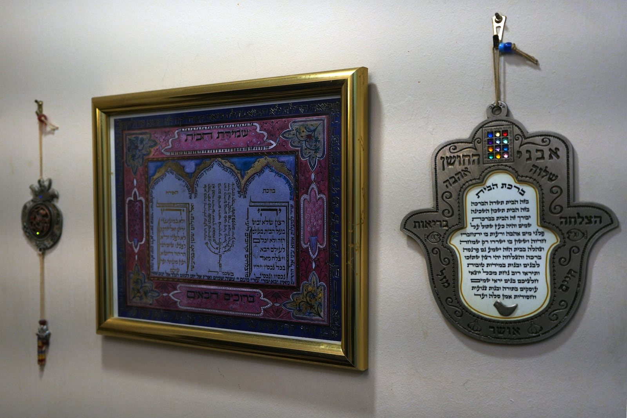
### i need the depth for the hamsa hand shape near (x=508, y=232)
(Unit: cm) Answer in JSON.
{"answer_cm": 46.0}

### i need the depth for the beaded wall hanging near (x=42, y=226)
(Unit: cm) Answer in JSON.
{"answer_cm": 59.8}

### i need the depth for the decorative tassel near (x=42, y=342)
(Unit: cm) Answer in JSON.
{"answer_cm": 60.1}

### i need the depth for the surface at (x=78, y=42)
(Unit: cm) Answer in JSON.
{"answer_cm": 59.2}

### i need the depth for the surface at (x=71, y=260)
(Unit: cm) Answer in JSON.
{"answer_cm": 59.5}

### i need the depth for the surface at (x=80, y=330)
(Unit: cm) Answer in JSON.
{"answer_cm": 59.4}

